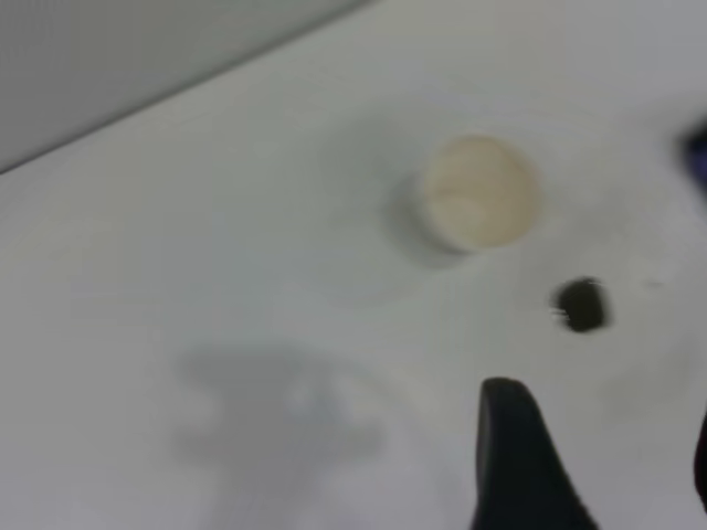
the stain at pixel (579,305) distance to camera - 59.9 centimeters.
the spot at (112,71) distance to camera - 54.7 centimeters.
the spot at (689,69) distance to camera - 64.0 centimeters.
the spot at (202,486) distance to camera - 55.9 centimeters.
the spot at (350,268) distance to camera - 59.2 centimeters.
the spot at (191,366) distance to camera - 57.2 centimeters.
